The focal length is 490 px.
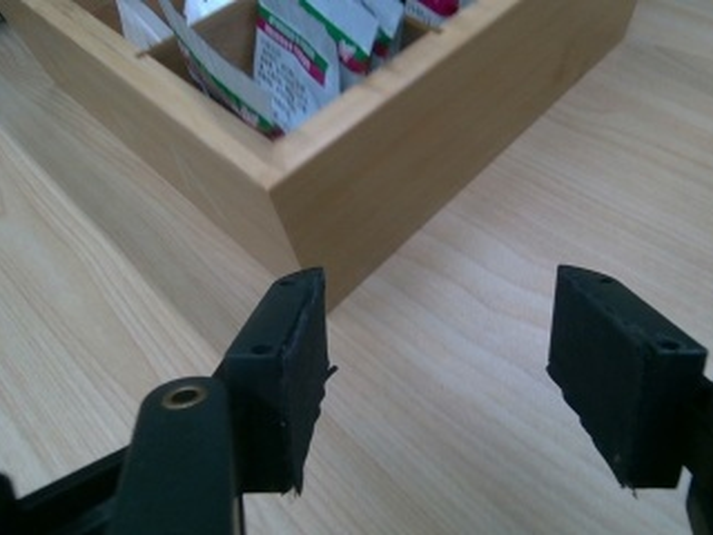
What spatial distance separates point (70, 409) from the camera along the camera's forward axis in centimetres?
18.3

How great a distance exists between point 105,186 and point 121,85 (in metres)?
0.09

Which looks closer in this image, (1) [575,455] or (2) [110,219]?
(1) [575,455]

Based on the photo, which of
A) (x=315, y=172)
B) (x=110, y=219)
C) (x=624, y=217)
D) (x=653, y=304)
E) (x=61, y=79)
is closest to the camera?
(x=315, y=172)

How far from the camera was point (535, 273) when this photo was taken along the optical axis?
18.7 cm

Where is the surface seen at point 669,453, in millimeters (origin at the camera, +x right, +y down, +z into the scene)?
(47, 28, 69)

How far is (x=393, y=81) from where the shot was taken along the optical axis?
143 mm

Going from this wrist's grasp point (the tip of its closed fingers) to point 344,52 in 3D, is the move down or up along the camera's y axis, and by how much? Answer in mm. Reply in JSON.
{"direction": "up", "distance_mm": 71}

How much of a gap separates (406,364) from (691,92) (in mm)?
201

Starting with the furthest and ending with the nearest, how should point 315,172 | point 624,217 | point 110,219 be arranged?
point 110,219, point 624,217, point 315,172

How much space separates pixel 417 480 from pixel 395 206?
0.09 metres

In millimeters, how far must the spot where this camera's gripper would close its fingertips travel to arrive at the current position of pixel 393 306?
77

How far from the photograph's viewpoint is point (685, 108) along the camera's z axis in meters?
0.22

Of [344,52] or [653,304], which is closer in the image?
[344,52]

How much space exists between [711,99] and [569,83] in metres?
0.07

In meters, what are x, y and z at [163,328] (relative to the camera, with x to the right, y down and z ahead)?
(-0.075, 0.024, 0.196)

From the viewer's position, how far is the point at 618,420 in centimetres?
7.3

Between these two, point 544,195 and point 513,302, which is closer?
point 513,302

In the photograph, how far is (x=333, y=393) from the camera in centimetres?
17.3

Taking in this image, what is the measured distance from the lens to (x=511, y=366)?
0.553 ft

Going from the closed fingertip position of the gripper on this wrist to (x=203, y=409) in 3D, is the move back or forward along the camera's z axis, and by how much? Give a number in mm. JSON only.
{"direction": "back", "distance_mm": 46}

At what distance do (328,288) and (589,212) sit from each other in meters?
0.12

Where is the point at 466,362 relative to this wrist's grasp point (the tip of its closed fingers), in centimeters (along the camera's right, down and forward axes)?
(2.1, 2.8, 6.0)

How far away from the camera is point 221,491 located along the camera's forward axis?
0.05 meters

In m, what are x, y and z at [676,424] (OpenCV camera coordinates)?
(0.047, 0.023, 0.067)

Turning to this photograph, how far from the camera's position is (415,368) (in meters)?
0.17
